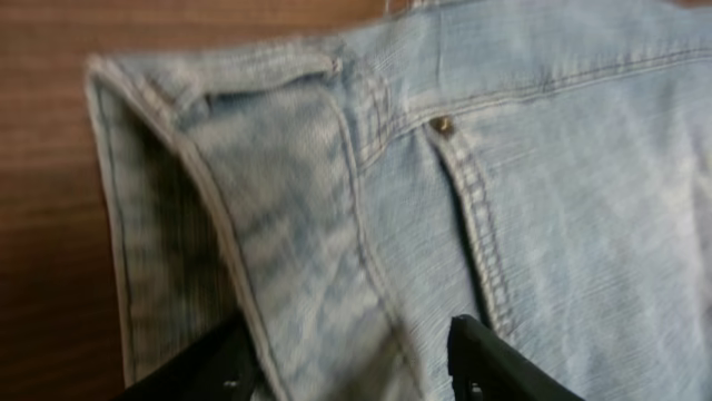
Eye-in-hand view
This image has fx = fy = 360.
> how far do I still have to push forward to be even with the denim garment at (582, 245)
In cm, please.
Around 8.2cm
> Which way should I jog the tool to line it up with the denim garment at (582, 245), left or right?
Right
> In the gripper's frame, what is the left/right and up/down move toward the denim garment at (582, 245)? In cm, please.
Right 11.4cm, down 2.8cm
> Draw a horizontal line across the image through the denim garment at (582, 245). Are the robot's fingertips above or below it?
Below
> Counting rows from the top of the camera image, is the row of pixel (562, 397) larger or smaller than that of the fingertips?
Larger
